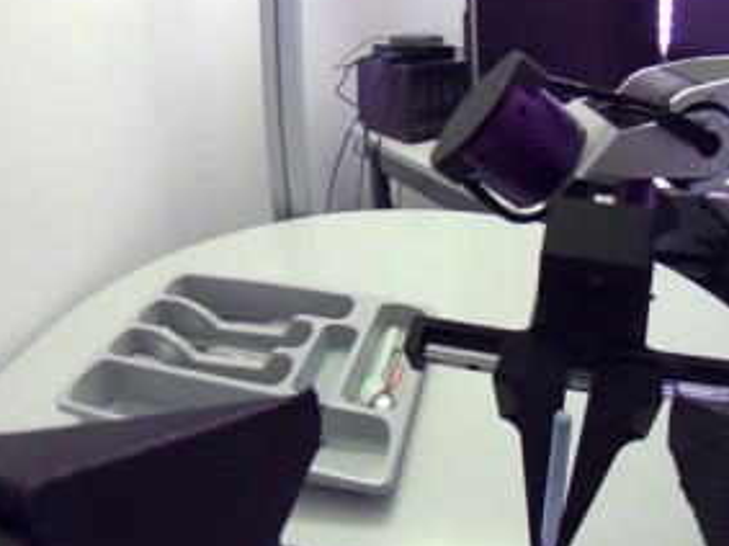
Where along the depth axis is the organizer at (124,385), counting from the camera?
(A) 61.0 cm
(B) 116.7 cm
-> A
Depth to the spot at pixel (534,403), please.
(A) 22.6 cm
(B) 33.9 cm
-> A
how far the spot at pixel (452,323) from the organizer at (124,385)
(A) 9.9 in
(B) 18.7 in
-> B
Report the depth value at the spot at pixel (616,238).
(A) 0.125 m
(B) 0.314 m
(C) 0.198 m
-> C
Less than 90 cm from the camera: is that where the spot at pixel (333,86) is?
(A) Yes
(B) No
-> B
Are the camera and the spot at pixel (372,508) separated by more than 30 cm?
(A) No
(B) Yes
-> B
